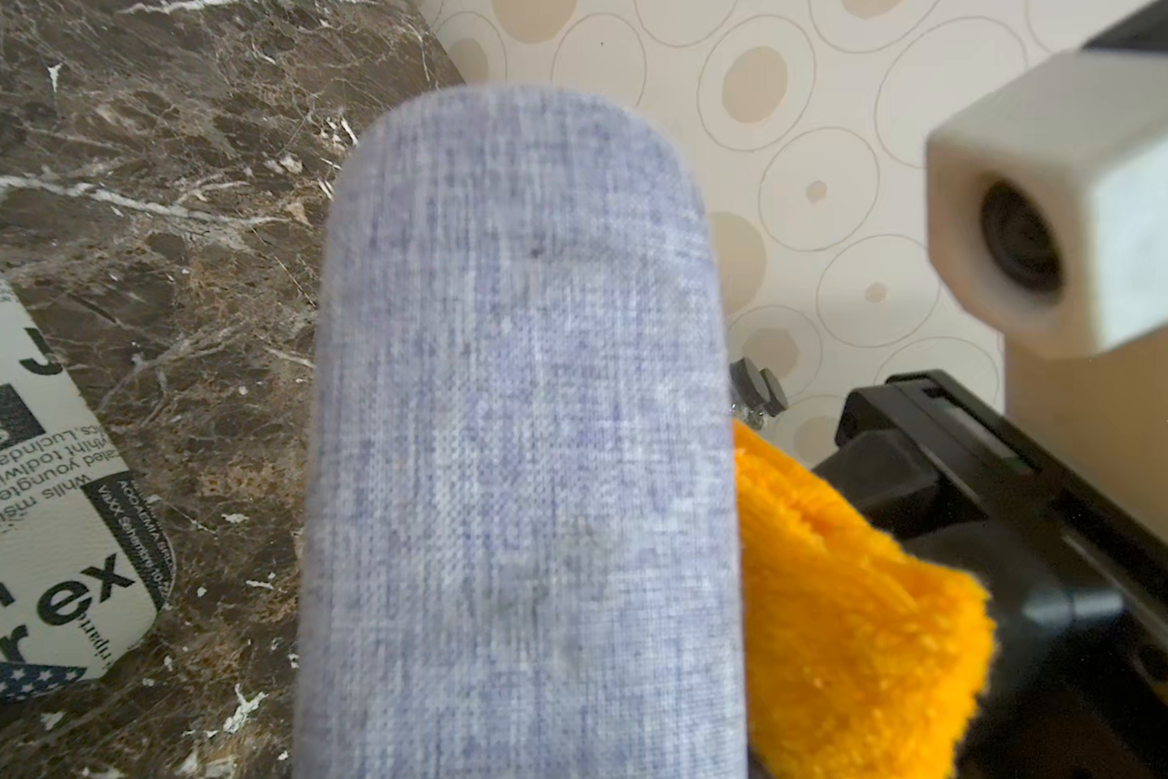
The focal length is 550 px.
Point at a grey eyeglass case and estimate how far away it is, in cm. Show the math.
Location: (520, 468)
Edge pixels: (307, 512), (734, 512)
Span in pixels = 734 − 307 = 427 px
Physical span ≈ 5.6 cm
Distance from the camera = focal length × physical span ÷ span in pixels = 550 × 5.6 ÷ 427 = 7.2 cm
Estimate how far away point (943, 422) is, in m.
0.134
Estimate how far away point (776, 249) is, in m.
0.571
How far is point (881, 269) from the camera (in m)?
0.541
